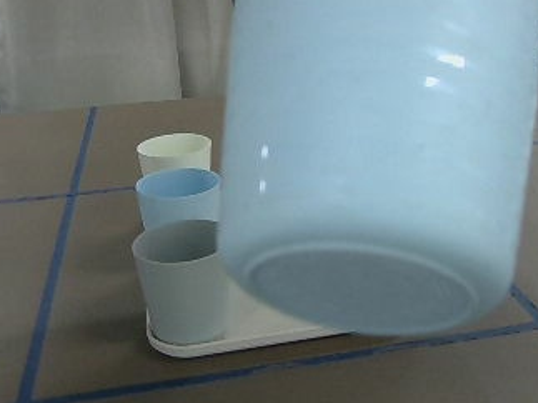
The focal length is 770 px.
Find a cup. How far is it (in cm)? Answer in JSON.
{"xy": [388, 22], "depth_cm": 17.5}
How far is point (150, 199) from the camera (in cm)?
68.1
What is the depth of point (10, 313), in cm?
66.3
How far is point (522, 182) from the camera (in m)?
0.182
